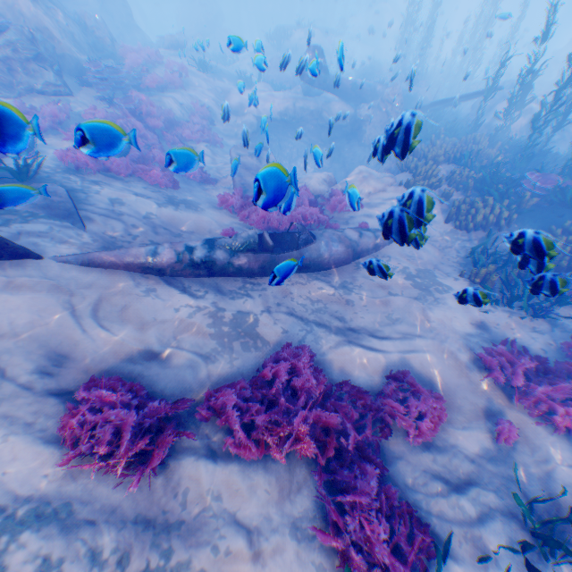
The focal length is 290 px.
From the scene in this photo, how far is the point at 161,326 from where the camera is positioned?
5203mm

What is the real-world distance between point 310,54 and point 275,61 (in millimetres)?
9089

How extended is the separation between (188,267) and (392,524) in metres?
5.56

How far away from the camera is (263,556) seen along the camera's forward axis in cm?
357

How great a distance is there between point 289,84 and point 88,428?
88.6 ft

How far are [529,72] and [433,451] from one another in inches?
604

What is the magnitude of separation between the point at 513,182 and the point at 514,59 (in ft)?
208

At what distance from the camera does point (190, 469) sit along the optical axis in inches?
153

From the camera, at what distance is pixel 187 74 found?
1788 centimetres

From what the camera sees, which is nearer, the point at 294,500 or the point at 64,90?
the point at 294,500

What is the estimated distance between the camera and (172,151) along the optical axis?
4727 millimetres

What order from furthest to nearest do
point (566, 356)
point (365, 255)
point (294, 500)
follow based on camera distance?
point (365, 255), point (566, 356), point (294, 500)

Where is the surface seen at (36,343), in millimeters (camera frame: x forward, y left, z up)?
(4223, 3688, -851)

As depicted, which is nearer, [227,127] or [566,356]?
[566,356]

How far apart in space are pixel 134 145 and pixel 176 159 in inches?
55.8

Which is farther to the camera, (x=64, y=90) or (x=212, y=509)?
(x=64, y=90)

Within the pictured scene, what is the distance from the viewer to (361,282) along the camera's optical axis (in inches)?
300

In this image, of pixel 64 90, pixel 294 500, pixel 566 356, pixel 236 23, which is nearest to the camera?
pixel 294 500

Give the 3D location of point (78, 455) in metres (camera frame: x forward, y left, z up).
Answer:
(3.43, 2.49, -2.03)

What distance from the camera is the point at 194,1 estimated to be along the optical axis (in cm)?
3403

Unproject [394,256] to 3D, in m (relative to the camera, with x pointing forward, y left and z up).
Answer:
(8.42, -3.20, 0.86)

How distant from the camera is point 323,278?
300 inches

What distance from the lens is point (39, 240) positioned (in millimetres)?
5395
